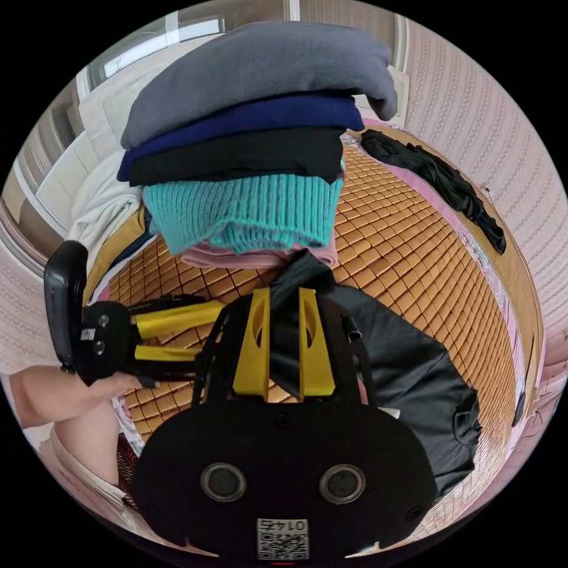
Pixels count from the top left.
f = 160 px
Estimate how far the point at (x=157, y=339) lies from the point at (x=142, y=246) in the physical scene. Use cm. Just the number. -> 23.2
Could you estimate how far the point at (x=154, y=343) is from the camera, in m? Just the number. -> 0.215
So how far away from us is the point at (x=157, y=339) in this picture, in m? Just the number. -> 0.217
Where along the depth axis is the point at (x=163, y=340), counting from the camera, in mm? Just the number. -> 219
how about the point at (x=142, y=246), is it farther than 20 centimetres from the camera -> yes
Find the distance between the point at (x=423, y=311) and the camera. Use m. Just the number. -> 0.238
